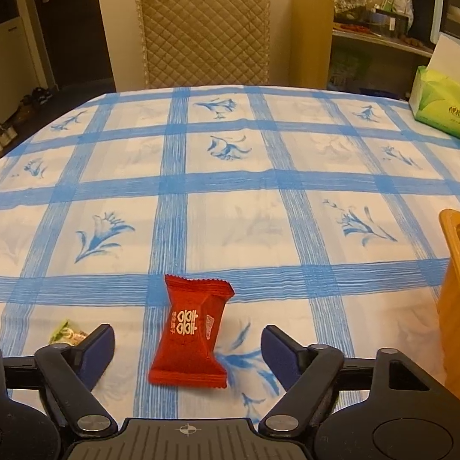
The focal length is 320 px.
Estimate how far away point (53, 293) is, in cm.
23.0
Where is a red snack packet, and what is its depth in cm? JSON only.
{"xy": [190, 334], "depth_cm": 17.3}
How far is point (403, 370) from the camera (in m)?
0.071
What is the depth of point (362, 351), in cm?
18.0
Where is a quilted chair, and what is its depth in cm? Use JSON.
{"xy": [202, 30], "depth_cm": 85.5}
